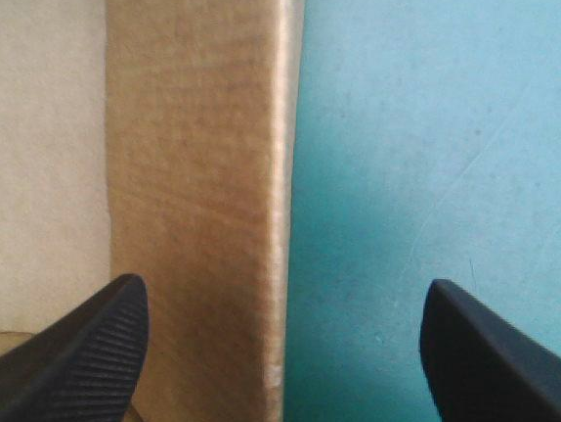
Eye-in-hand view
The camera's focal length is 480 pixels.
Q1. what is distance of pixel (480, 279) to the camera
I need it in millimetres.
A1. 202 mm

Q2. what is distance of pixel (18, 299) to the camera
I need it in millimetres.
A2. 214 mm

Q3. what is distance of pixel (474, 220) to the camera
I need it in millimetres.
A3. 199 mm

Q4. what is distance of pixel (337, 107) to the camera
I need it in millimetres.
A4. 197 mm

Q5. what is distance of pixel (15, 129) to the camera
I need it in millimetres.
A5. 204 mm

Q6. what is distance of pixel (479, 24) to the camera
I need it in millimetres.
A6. 189 mm

